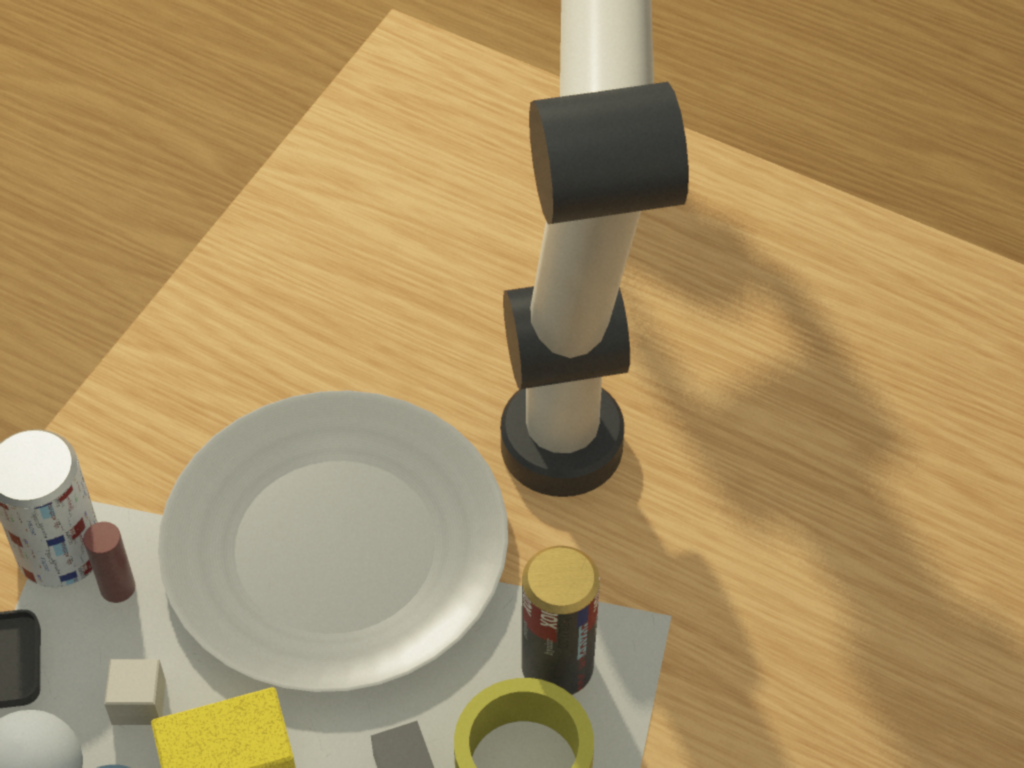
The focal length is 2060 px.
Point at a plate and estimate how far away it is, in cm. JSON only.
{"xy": [333, 541], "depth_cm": 156.3}
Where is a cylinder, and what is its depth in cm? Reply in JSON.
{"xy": [109, 561], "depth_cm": 148.8}
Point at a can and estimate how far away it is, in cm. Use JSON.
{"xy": [45, 507], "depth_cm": 145.2}
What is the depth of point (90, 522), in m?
1.515
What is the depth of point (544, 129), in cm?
116.3
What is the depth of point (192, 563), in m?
1.540
